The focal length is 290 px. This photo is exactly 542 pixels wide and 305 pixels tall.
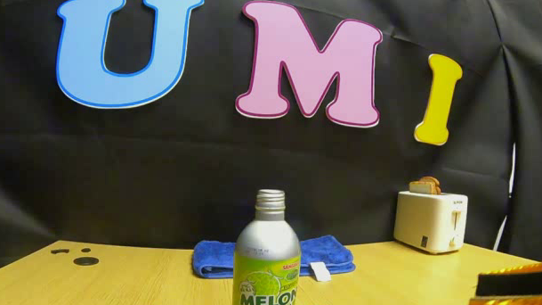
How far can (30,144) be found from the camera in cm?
46.3

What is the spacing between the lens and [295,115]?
617mm

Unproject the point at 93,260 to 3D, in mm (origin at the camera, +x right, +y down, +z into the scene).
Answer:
(-357, 243, 452)

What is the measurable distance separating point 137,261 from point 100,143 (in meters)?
0.292

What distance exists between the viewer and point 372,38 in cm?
64.9

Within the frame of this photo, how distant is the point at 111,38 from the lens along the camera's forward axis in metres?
0.498

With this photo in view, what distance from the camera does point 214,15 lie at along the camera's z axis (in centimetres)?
56.0

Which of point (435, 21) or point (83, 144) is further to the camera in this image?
point (435, 21)

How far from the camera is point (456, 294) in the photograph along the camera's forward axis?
354 mm

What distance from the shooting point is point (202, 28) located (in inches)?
21.85

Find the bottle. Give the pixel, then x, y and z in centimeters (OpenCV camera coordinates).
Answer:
(266, 280), at (-0.1, 12.4, 22.1)

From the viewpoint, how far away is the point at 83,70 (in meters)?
0.483

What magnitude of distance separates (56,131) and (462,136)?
1.084 m

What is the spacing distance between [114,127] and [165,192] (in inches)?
7.44

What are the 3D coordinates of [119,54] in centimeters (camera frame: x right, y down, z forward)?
(-30.5, -24.4, 50.5)

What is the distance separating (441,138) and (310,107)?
438 millimetres

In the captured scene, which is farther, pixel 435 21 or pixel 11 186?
pixel 435 21
